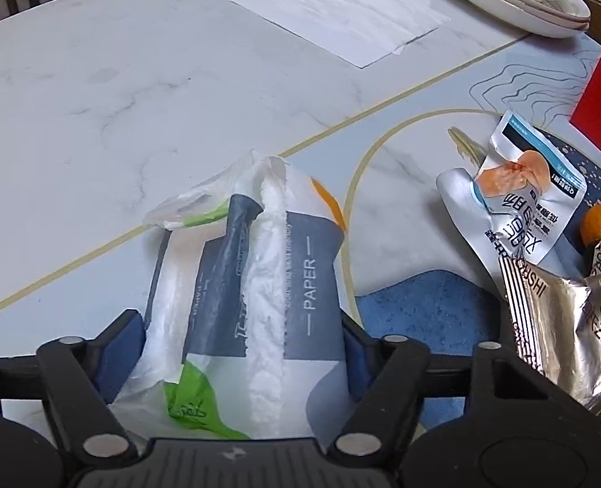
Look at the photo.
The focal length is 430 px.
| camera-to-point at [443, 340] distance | 18 cm. |
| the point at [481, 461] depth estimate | 6 cm. |
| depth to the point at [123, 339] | 11 cm. |
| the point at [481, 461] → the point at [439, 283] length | 14 cm. |
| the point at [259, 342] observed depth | 11 cm. |
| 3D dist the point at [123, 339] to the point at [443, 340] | 13 cm. |
